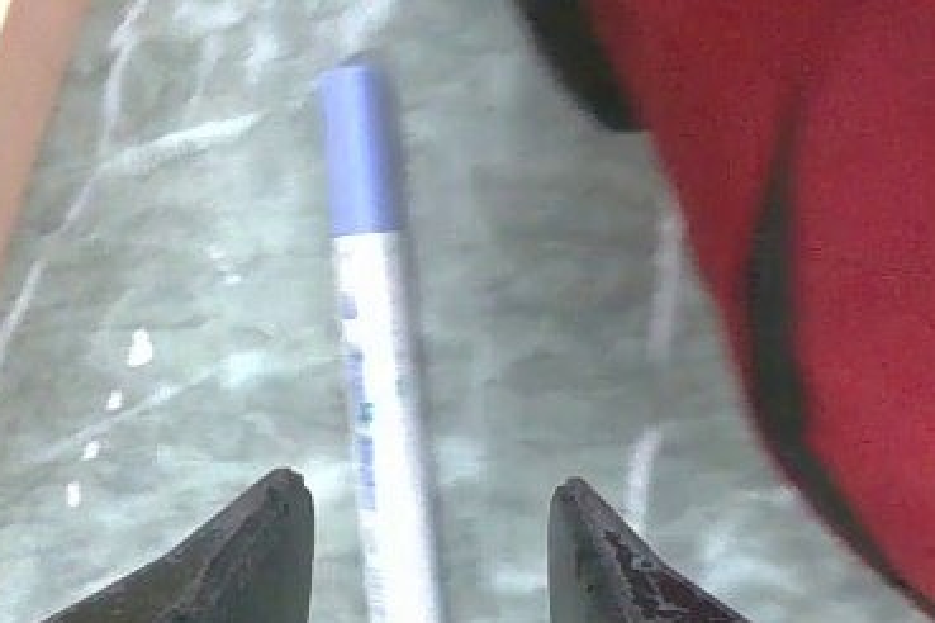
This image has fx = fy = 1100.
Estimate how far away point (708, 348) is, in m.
0.22
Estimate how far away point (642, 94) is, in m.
0.19
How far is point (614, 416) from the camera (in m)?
0.22
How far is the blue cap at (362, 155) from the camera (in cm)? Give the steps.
Real size ≈ 3.2 cm
Opposite edges: (355, 59), (369, 233)
Size in pixels = sqrt((369 - 355)^2 + (233 - 59)^2) = 175 px
Distance = focal length * real size / size in pixels = 1100 * 3.2 / 175 = 20.1 cm
